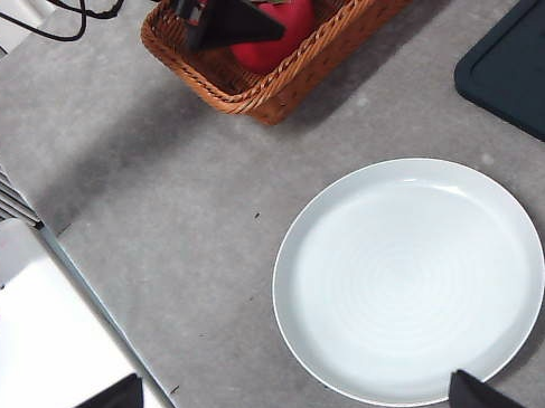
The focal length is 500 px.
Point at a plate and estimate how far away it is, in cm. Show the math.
Position in the image: (407, 274)
Opposite edges: (285, 341), (531, 221)
Size in pixels = √((531 − 285)² + (341 − 221)²) = 274 px
True size ≈ 18.7 cm
Distance = focal length × true size / size in pixels = 500 × 18.7 / 274 = 34.1 cm
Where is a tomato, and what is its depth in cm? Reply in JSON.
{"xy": [261, 56], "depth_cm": 46.0}
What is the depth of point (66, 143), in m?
0.57
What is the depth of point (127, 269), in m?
0.46
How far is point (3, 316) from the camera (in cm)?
48.6
